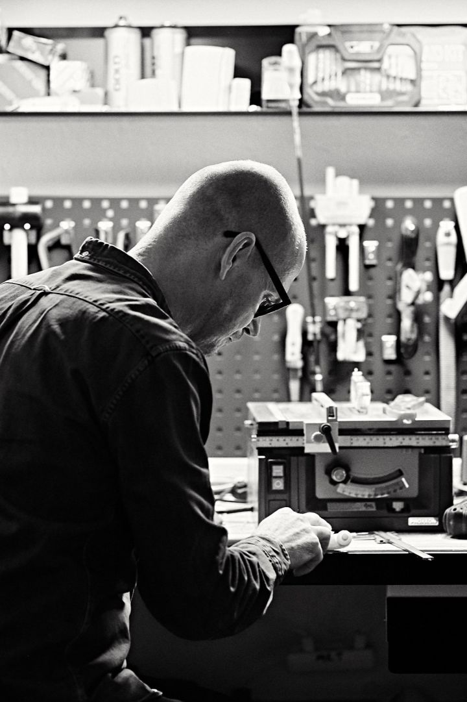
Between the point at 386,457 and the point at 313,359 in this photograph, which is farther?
the point at 313,359

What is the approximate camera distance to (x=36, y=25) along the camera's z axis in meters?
2.83

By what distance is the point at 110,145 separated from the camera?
9.25 feet

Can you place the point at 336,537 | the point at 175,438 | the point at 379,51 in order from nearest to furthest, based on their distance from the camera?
the point at 175,438 < the point at 336,537 < the point at 379,51

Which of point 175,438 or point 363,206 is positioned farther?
point 363,206

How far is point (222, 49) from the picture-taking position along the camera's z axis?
8.77 feet

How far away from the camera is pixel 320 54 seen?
2.66m

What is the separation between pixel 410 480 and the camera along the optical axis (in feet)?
6.38

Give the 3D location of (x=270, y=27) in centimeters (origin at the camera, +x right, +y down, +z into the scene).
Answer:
(12, -104, 281)

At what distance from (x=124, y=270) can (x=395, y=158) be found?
186cm

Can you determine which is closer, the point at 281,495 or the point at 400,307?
the point at 281,495

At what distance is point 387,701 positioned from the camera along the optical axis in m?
1.82

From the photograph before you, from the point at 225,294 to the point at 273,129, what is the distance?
1.61 m

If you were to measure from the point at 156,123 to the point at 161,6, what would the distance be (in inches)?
16.0

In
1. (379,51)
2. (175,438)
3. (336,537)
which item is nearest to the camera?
(175,438)

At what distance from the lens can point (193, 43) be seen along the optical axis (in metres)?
2.83

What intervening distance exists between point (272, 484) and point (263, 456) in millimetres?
67

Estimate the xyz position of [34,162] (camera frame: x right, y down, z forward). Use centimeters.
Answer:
(-65, -62, 285)

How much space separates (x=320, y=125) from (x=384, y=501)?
1.33m

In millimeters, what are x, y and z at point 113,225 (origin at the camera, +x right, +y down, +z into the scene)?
(-388, -406, 2805)

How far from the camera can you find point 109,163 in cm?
285

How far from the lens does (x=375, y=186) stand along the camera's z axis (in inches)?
112

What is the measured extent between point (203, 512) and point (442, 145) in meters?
2.08
